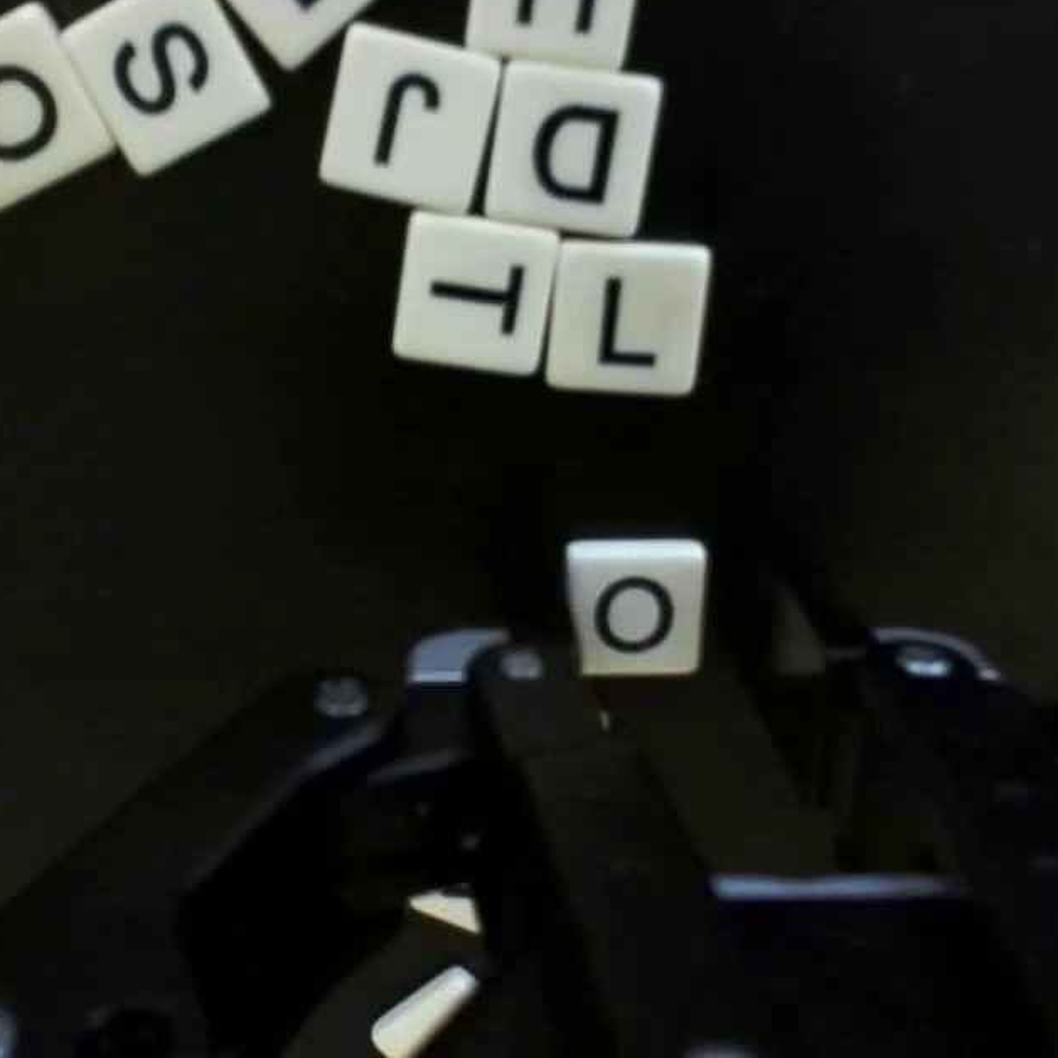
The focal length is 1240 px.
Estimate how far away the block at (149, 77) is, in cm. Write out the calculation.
True span ≈ 1.9 cm
Opposite edges: (98, 107), (235, 30)
Apparent span = √((235 − 98)² + (107 − 30)²) = 157 px
Distance = focal length × true span ÷ apparent span = 1240 × 1.9 ÷ 157 = 15.0 cm
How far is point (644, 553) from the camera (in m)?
0.169
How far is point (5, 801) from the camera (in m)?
0.184
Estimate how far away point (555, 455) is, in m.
0.165
